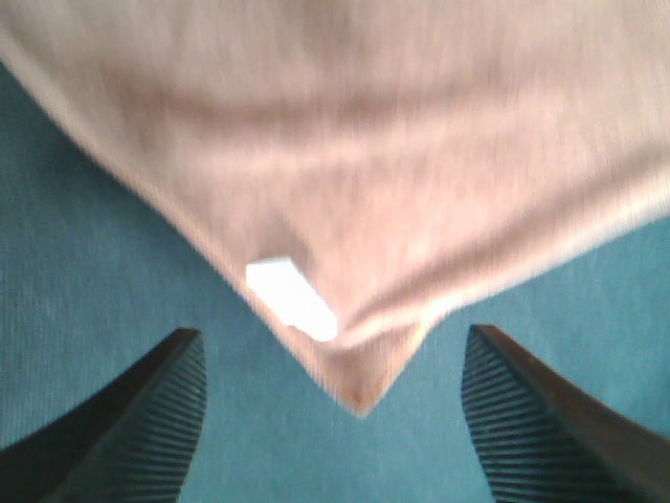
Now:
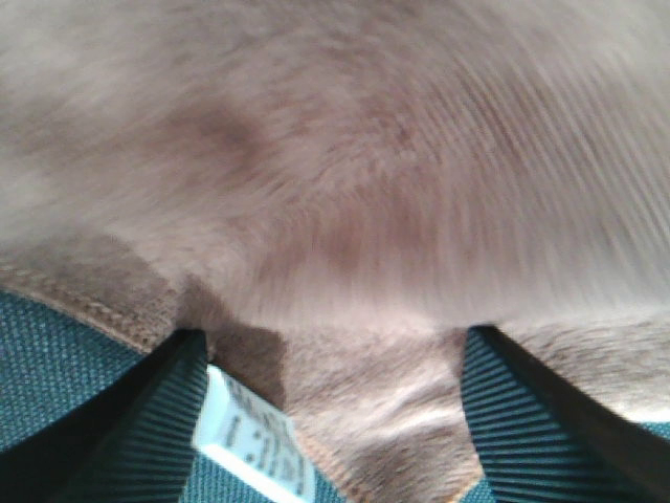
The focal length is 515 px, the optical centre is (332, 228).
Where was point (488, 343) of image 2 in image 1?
on the gripper
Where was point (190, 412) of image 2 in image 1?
on the gripper
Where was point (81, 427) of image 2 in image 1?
on the gripper
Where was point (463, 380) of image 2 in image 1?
on the gripper
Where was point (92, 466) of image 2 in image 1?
on the gripper
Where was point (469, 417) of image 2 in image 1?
on the gripper
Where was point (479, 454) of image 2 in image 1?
on the gripper
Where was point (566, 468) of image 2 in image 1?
on the gripper
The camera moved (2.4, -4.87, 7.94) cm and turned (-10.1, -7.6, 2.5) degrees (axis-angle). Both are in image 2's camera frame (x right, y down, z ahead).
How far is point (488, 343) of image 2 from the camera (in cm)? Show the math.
Same point in image 1: it moves with the camera, so can't triangulate
Depth ≈ 10.6 cm
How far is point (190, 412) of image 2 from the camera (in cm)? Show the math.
Same point in image 1: it moves with the camera, so can't triangulate
Depth ≈ 10.7 cm
